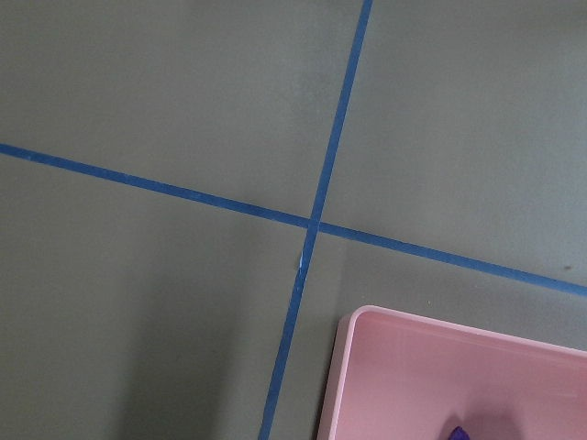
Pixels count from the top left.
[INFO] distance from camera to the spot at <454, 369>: 39.7 centimetres
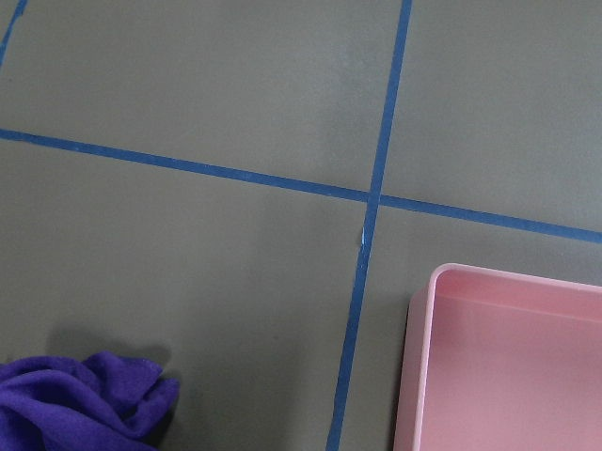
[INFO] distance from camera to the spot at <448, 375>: 35.8 centimetres
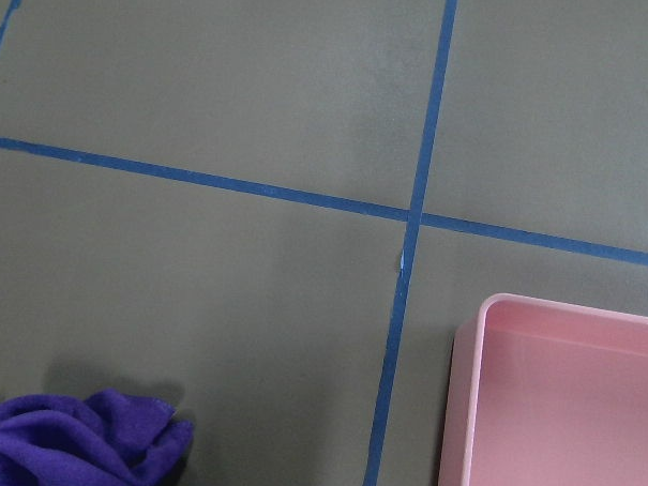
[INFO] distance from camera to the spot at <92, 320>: 39.1 centimetres
